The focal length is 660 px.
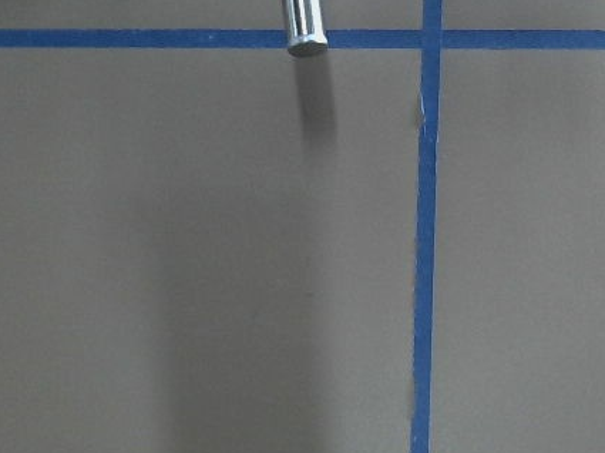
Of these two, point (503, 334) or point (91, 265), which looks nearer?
point (503, 334)

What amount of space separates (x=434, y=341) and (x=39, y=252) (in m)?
0.225

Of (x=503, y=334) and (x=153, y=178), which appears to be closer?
(x=503, y=334)

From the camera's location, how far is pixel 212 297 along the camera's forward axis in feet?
1.206

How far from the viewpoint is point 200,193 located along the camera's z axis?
367 millimetres

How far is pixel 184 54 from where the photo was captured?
0.366 metres

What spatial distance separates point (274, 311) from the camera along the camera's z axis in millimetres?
362

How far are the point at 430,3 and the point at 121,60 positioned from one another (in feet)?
0.557

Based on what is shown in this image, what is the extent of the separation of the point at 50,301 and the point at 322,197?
0.164 meters

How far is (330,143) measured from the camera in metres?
0.355

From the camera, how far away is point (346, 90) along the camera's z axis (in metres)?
0.353

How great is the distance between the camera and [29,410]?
1.263 feet

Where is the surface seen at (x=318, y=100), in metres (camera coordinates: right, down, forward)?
(0.009, -0.068, 0.356)

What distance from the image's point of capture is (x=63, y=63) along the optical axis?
0.376 m

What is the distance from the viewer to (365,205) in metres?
0.354

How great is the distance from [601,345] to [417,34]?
19.2 cm

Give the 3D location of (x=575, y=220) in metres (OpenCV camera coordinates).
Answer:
(0.144, -0.004, 0.337)

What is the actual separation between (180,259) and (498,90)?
0.640 feet

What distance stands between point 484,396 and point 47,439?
0.247 m

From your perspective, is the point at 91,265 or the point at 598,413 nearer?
the point at 598,413

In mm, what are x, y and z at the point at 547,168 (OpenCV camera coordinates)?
(129, -31, 339)
